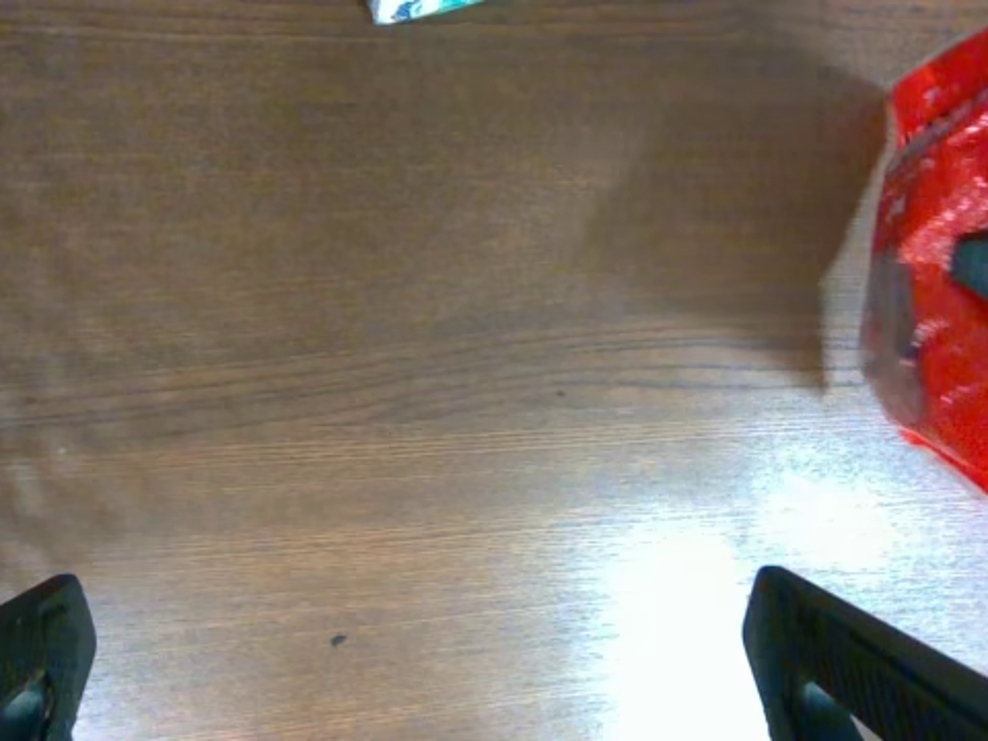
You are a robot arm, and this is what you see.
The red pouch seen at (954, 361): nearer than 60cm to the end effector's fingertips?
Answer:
Yes.
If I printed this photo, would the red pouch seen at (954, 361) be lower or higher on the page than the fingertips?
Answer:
Higher.
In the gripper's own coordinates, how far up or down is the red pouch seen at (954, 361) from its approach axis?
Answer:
Down 3.7cm.
